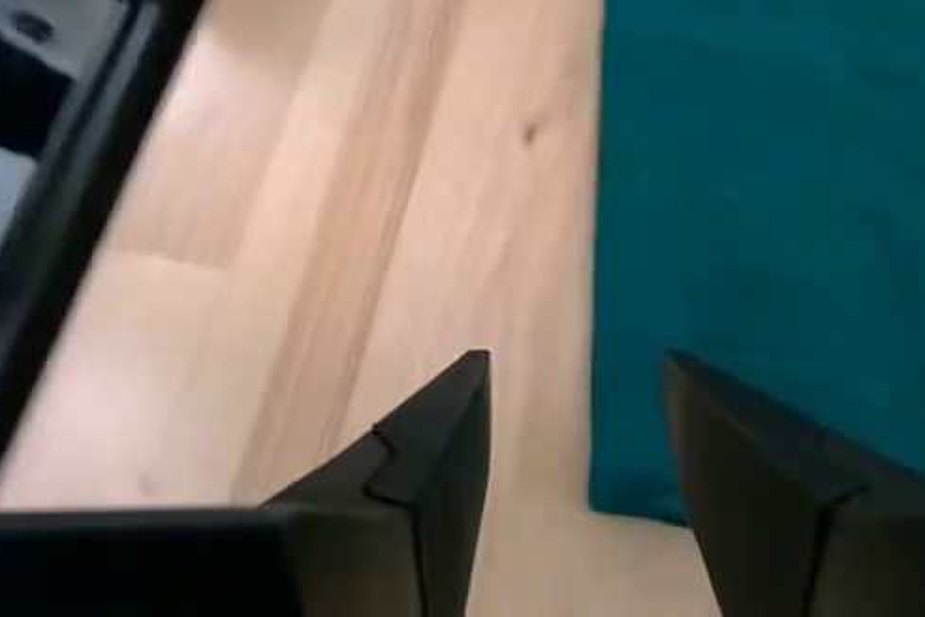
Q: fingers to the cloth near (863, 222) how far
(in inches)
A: approx. 3.5 inches
